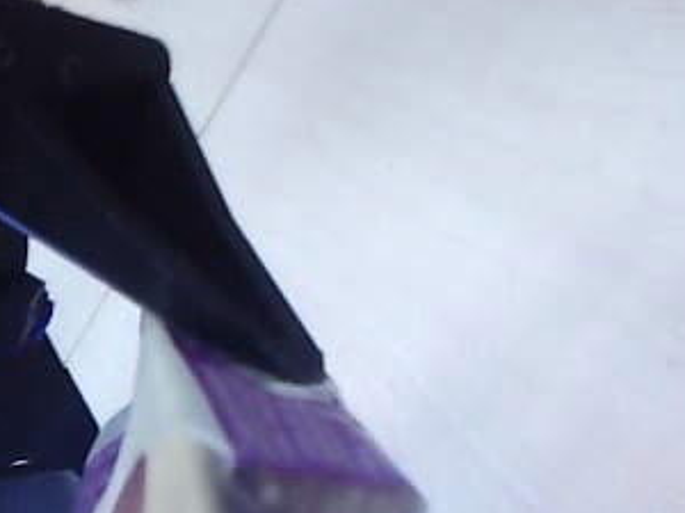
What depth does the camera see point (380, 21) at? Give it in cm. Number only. 46.9
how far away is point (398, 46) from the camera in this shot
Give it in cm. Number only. 45.0
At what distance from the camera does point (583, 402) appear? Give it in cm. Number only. 30.9
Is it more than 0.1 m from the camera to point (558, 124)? yes
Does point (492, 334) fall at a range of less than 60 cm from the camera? yes
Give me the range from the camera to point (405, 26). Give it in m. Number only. 0.454
